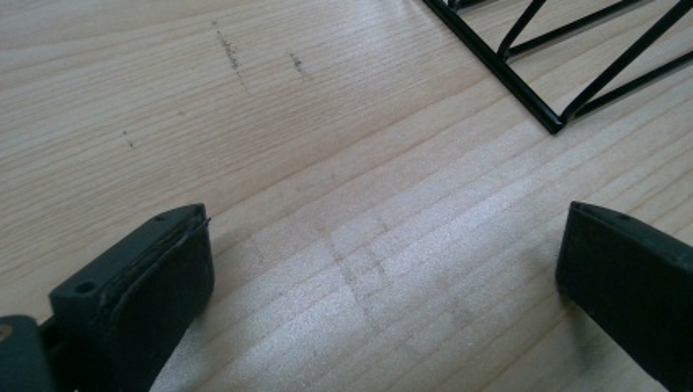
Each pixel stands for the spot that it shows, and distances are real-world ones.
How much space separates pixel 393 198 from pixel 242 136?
0.055 meters

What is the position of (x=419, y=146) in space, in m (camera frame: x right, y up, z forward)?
(0.024, 0.017, 0.118)

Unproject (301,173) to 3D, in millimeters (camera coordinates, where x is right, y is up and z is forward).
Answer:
(-15, 7, 114)

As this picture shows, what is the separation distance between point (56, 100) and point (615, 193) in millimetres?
193

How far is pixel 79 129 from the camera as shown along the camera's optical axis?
0.402ft

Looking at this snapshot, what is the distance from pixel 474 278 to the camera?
9.9 centimetres

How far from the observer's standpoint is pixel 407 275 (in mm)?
99

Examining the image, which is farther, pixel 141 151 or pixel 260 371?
pixel 141 151

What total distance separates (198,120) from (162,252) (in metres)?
0.070

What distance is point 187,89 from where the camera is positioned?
0.130m

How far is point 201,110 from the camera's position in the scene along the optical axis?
12.6 cm

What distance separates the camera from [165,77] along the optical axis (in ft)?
0.433

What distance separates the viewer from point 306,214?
0.355ft

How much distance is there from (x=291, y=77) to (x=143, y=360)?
0.102 metres

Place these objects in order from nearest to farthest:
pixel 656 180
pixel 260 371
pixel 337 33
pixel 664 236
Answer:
pixel 664 236 → pixel 260 371 → pixel 656 180 → pixel 337 33

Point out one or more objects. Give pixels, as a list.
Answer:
- wire rack [517, 87]

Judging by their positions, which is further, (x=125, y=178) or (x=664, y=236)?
(x=125, y=178)

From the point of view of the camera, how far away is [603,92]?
0.125m
